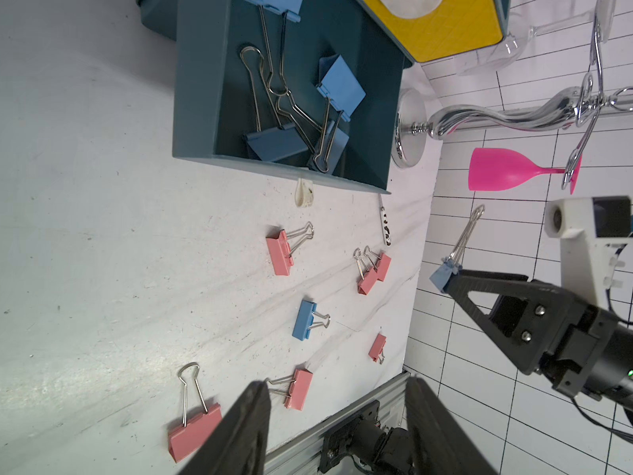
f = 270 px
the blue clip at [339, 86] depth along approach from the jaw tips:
23.0cm
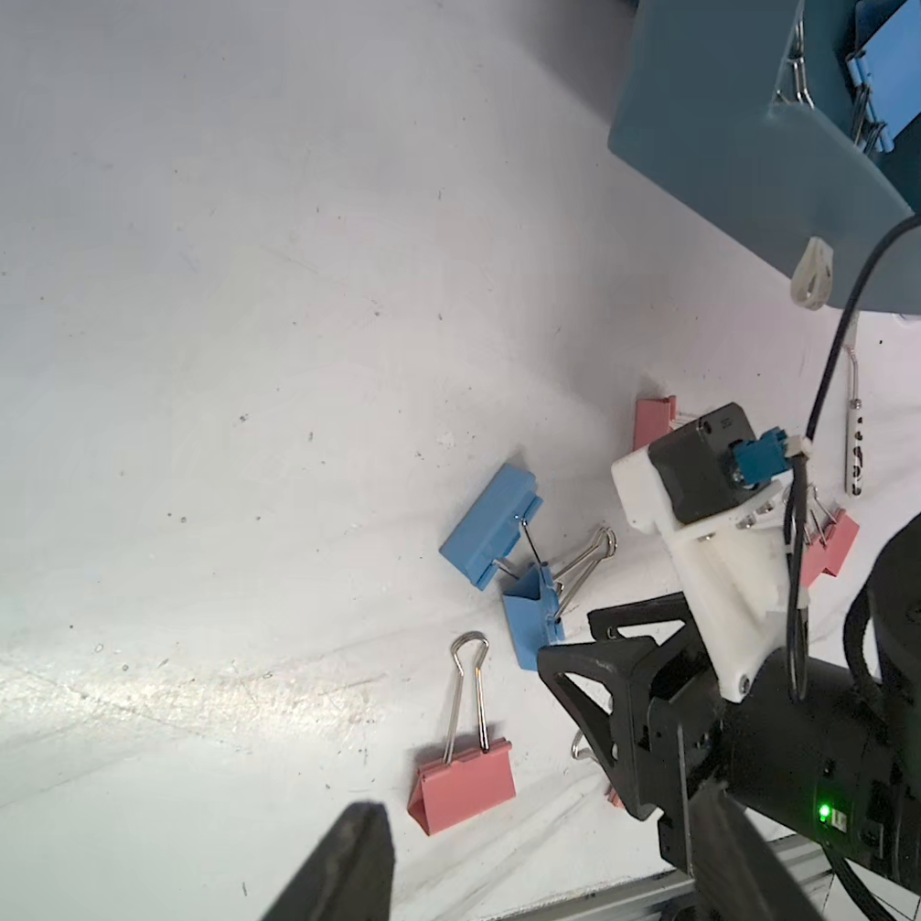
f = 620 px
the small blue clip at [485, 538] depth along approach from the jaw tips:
17.1cm
